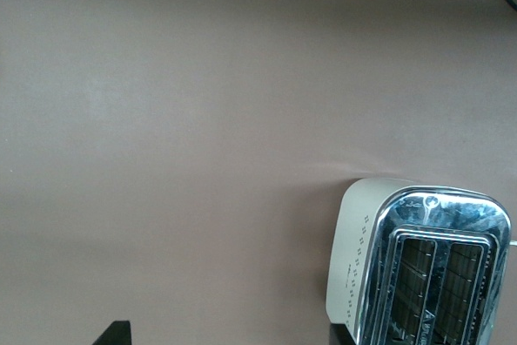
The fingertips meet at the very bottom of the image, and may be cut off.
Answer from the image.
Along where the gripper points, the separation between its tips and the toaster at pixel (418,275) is 8.3 inches.
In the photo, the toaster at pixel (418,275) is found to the right of the gripper.
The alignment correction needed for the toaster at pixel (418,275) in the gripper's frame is 7.8 inches to the right and 1.6 inches down.
